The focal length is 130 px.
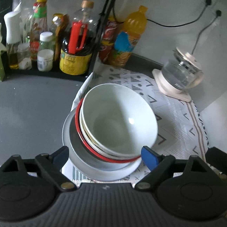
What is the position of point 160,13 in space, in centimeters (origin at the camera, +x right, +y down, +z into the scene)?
(20.0, -40.9, 39.6)

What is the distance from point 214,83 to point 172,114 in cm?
65.4

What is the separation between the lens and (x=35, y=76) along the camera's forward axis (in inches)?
14.62

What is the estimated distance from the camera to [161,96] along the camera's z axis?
54.1 cm

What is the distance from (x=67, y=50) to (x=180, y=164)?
0.378m

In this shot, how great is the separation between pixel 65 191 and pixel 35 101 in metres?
0.348

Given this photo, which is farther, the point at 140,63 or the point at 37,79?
the point at 140,63

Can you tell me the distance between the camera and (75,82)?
41.7 cm

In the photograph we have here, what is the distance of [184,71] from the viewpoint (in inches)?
18.54

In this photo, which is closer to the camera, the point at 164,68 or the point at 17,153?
the point at 17,153

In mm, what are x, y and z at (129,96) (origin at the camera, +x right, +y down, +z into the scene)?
(36, -37, 286)

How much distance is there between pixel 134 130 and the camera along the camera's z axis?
0.285 meters

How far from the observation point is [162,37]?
49.8 centimetres

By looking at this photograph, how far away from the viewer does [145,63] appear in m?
0.602

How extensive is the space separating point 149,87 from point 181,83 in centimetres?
15.1

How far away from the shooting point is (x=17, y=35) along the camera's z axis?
0.265 m

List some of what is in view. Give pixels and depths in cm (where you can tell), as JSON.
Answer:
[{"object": "grey plate", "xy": [75, 138]}, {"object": "wide pale plate", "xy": [107, 173], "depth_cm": 25.8}, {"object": "pale white bowl", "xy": [117, 119], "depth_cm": 30.0}, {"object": "red-rimmed dish", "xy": [89, 148], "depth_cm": 21.0}, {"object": "patterned cloth", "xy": [177, 112], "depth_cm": 52.8}]

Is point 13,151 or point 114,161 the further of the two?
point 13,151
